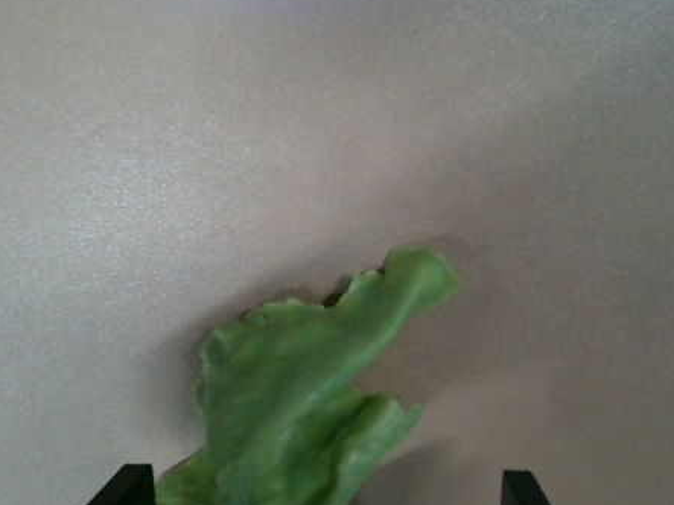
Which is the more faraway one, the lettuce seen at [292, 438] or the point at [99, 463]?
Looking at the lettuce seen at [292, 438] and the point at [99, 463], the one further back is the point at [99, 463].
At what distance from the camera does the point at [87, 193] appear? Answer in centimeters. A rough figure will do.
The camera sees the point at [87, 193] at a depth of 16 centimetres.
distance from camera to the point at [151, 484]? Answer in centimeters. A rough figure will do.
The point at [151, 484] has a depth from the camera of 15 centimetres.
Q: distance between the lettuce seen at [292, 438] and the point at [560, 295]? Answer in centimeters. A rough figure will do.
From the lettuce seen at [292, 438] to the point at [560, 295] it is 8 centimetres.
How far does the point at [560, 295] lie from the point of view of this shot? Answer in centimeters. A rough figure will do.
The z-distance from the camera to the point at [560, 295] is 16 centimetres.
